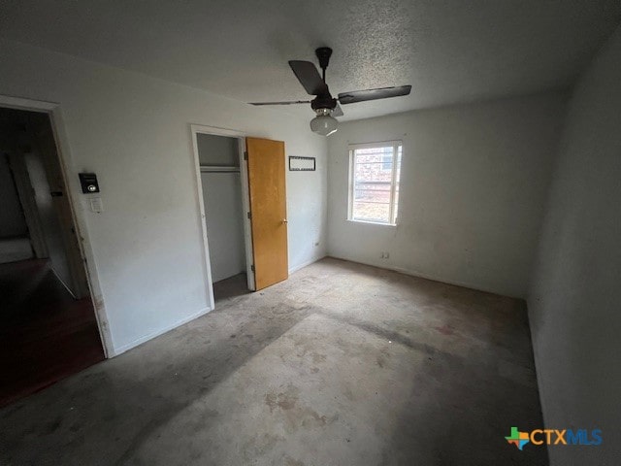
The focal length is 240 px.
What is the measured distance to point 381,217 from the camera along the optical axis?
4.11m

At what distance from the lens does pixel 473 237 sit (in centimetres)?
329

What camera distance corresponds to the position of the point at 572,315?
1.42m

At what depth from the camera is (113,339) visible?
2.18 meters

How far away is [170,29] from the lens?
1.46 m

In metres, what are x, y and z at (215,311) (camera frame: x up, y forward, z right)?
(-0.93, 2.91, -1.13)

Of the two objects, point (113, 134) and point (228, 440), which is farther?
point (113, 134)

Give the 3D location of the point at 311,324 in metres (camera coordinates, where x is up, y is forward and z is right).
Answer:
(-0.99, 2.63, 0.02)

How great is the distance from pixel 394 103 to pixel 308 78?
1.80 metres

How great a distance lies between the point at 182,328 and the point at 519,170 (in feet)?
13.8

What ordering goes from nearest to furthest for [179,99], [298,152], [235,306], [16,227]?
[179,99]
[235,306]
[298,152]
[16,227]

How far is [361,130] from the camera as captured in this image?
392cm

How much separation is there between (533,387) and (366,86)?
290cm

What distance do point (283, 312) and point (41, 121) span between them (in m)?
3.47

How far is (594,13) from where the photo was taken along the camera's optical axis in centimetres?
130

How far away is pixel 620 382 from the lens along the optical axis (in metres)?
0.85

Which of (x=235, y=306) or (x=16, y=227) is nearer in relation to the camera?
(x=235, y=306)

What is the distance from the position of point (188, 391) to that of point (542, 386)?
2.57m

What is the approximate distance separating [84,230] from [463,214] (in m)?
4.11

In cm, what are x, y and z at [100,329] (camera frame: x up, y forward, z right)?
(-83, 210, -181)

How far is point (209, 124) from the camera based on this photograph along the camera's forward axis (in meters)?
2.61

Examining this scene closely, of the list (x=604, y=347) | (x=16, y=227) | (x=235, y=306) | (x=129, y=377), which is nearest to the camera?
(x=604, y=347)
